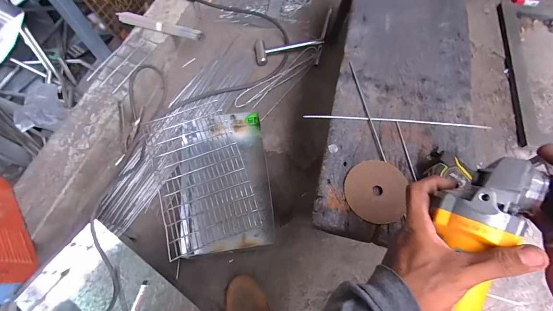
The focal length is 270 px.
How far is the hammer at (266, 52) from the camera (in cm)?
104.9
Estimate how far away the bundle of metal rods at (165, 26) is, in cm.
99.2
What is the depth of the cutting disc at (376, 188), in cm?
42.5
